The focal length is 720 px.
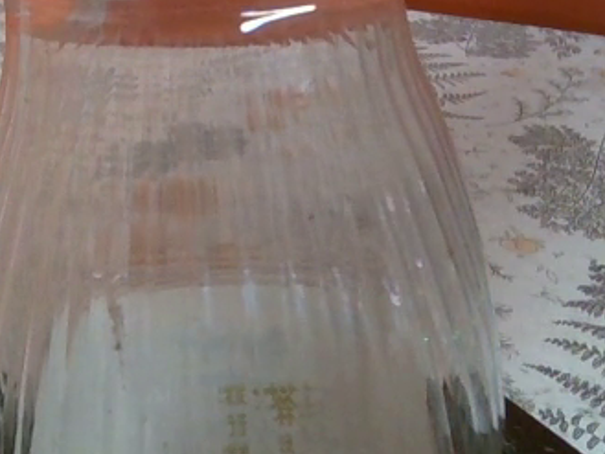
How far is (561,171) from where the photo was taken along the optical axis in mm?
403

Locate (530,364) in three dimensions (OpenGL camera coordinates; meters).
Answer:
(0.083, -0.050, -0.280)

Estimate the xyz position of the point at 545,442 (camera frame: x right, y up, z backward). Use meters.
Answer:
(0.024, -0.021, -0.076)

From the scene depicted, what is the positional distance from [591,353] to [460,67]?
28.3 cm

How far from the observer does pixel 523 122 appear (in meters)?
0.451

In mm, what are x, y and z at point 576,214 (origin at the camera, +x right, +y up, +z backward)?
(132, 7, -369)

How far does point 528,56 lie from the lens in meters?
0.543

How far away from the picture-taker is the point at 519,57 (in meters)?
0.539

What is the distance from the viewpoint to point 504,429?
8.0 centimetres

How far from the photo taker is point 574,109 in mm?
470

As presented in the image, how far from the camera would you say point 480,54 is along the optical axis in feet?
1.780

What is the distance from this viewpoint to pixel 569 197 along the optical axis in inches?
14.96

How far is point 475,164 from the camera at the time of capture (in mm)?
403
